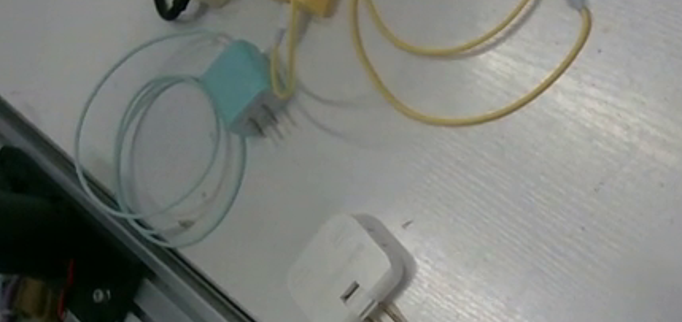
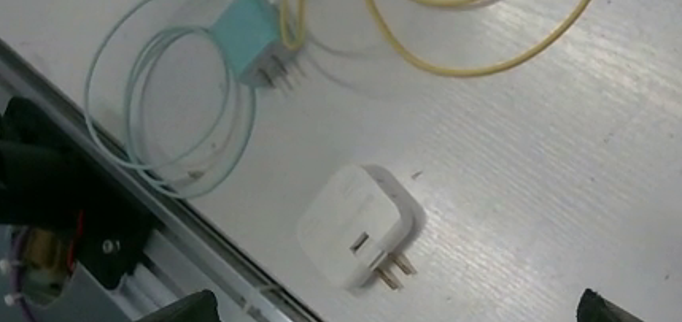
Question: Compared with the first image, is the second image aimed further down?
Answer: yes

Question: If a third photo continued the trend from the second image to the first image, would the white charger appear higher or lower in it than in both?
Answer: lower

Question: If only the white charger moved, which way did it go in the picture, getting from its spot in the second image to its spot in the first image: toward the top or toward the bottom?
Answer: toward the bottom

